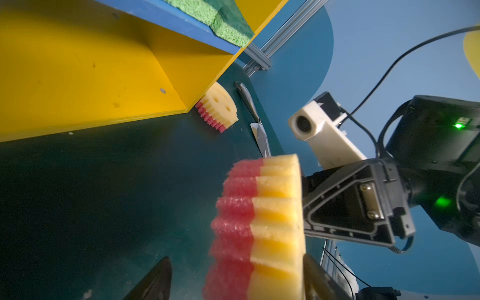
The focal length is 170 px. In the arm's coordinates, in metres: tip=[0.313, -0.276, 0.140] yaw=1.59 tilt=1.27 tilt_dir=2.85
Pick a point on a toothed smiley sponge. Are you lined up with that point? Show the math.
Toothed smiley sponge: at (257, 250)
Where the gripper would land if lowered straight down: (235, 263)
Offset right in the picture: about -0.007 m (measured parallel to the ground, though from here the point appears right of the landing spot)
Offset up in the picture: about 0.002 m
Picture right, in the arm's axes = (cos(yaw), sin(yaw)) = (cos(1.59), sin(1.59)) = (-0.019, 1.000)
Picture up, in the arm's axes = (-sin(yaw), cos(yaw)) = (-1.000, -0.019)
Move = offset right * picture right + offset up * picture up = -0.007 * (-0.019, 1.000) + 0.002 * (-1.000, -0.019) = (-0.002, -0.007) m
New position = tip + move = (0.313, -0.276) + (-0.002, -0.007) = (0.311, -0.283) m
Length of the move = sqrt((-0.002)^2 + (-0.007)^2) = 0.007 m
Lined up (within 0.02 m)? 0.007 < 0.02, so yes
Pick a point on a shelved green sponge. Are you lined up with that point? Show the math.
Shelved green sponge: at (219, 14)
Where the gripper would land if lowered straight down: (235, 263)
Offset right in the picture: about -0.056 m
Offset up in the picture: about 0.190 m
Picture right, in the arm's axes = (cos(yaw), sin(yaw)) = (cos(1.59), sin(1.59)) = (-0.019, 1.000)
Picture up, in the arm's axes = (-sin(yaw), cos(yaw)) = (-1.000, -0.019)
Move = offset right * picture right + offset up * picture up = -0.056 * (-0.019, 1.000) + 0.190 * (-1.000, -0.019) = (-0.189, -0.060) m
New position = tip + move = (0.313, -0.276) + (-0.189, -0.060) = (0.124, -0.336) m
Length of the move = sqrt((-0.189)^2 + (-0.060)^2) = 0.198 m
Lined up (within 0.02 m)? 0.198 >= 0.02, so no
